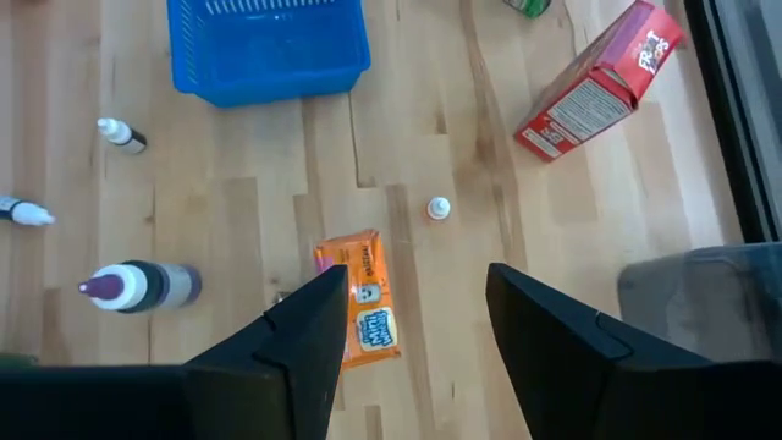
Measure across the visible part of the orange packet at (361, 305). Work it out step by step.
Physical span ≈ 7.2 cm
Opposite edges: (344, 236), (375, 361)
Span in pixels = √((375 - 344)² + (361 - 236)²) = 129 px
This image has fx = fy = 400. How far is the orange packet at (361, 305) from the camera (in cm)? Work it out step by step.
Distance from the camera = focal length · physical span / span in pixels = 400 · 7.2 / 129 = 22.3 cm
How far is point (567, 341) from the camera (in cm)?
6.8
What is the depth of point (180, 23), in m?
0.314
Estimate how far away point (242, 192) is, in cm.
35.3
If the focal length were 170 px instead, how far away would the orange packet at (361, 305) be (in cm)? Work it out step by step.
Distance from the camera = focal length · physical span / span in pixels = 170 · 7.2 / 129 = 9.5 cm
